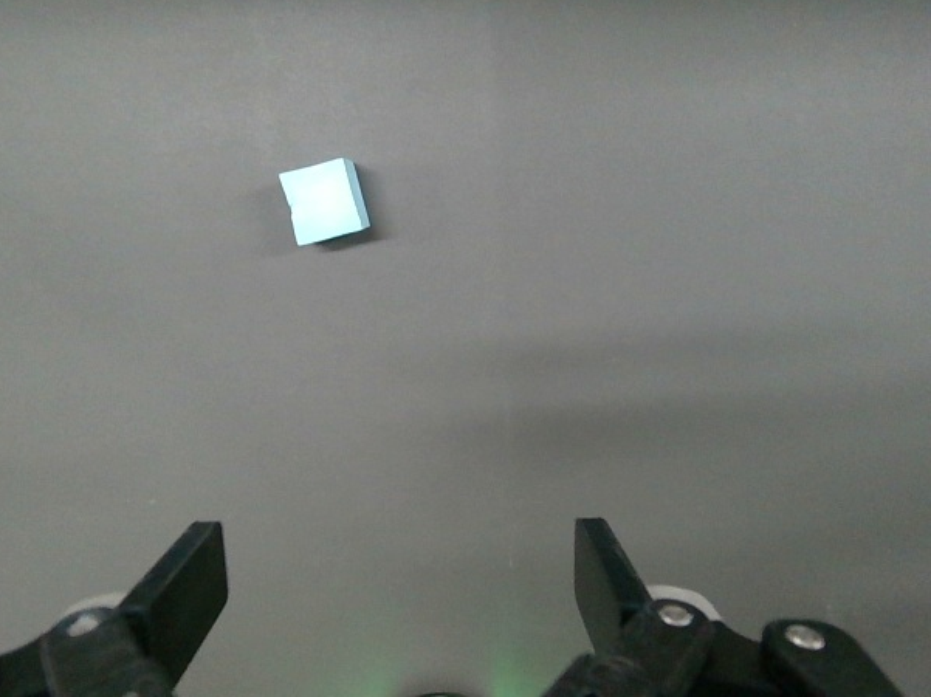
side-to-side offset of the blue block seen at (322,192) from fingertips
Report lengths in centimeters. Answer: Left by 9.1 cm.
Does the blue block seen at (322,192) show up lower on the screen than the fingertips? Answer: No.
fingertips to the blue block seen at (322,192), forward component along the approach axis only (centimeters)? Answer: Around 36.6 cm.
